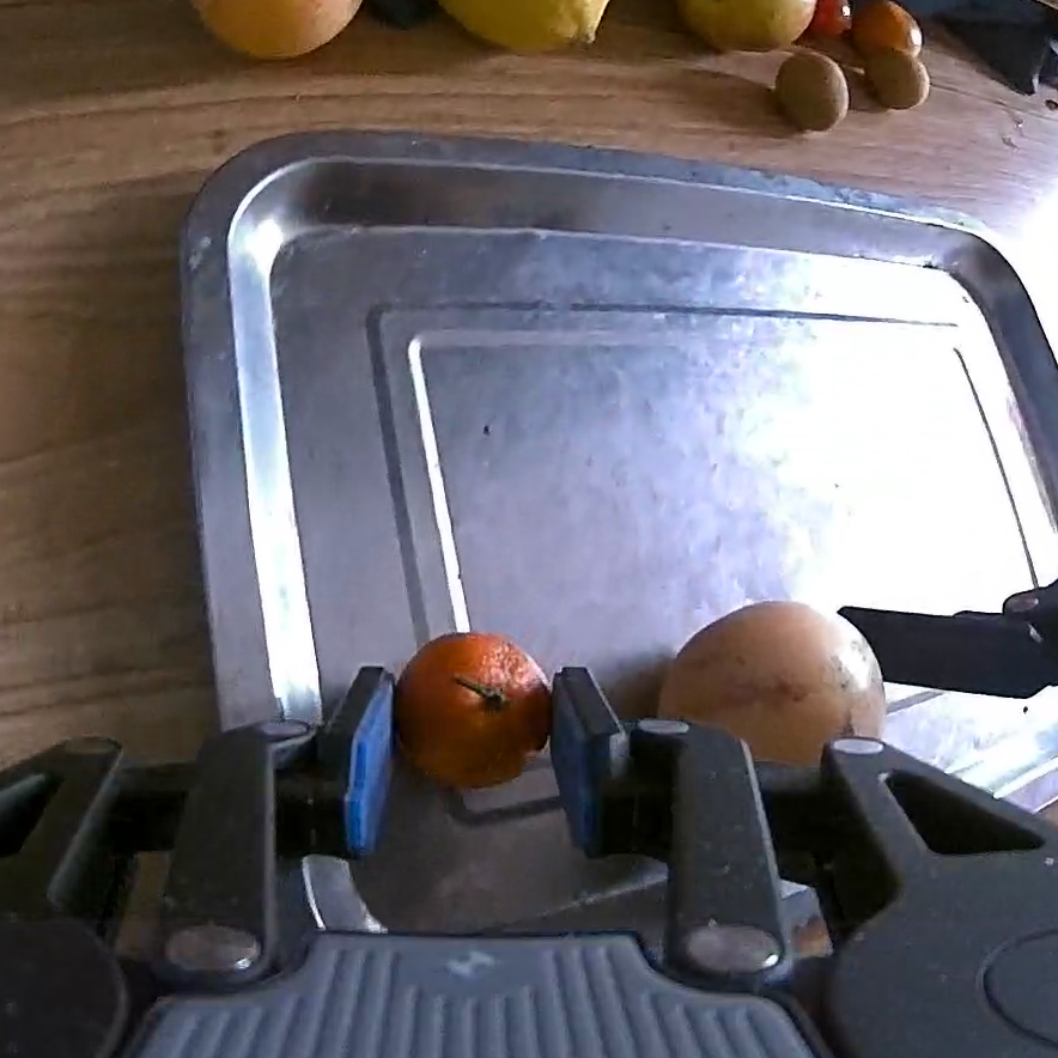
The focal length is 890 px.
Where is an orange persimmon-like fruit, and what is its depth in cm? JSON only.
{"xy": [474, 701], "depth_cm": 13.8}
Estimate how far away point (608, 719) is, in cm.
11.6
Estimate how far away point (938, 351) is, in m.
0.27
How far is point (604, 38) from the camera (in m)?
0.28
